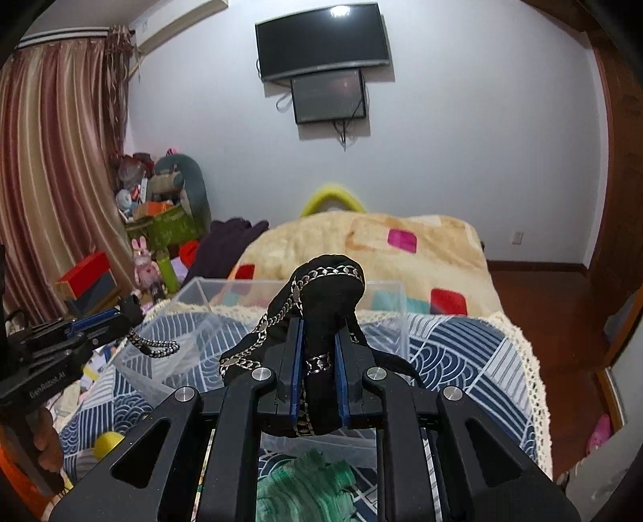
* **camera depth of the spot at pixel [111, 178]:** 136cm
* **depth of the spot at pixel [376, 417]:** 6cm
* **direct distance the spot at pixel [315, 345]–the spot at pixel [304, 394]:** 2cm
* **further back: the spot at pixel [315, 345] or the spot at pixel [274, 137]:** The spot at pixel [274, 137]
